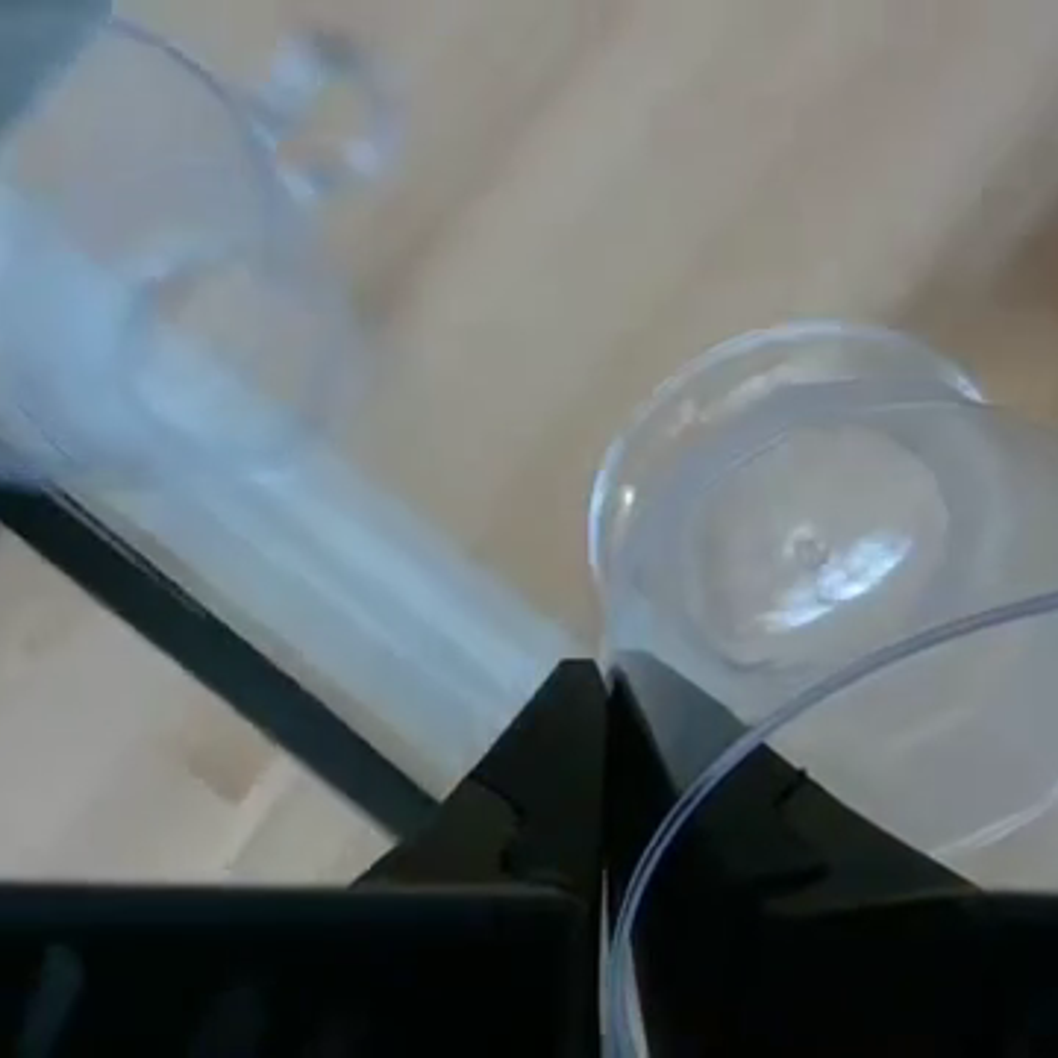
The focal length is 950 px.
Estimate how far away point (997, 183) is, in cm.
36.6
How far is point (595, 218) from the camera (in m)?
0.222
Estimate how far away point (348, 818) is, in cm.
36.6
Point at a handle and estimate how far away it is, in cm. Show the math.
Position in the image: (318, 69)
Edges: (266, 145), (381, 81)
Span in the image = √((381 − 266)² + (145 − 81)²) = 132 px
Physical span ≈ 3.1 cm
Distance = focal length × physical span / span in the image = 950 × 3.1 / 132 = 22.3 cm
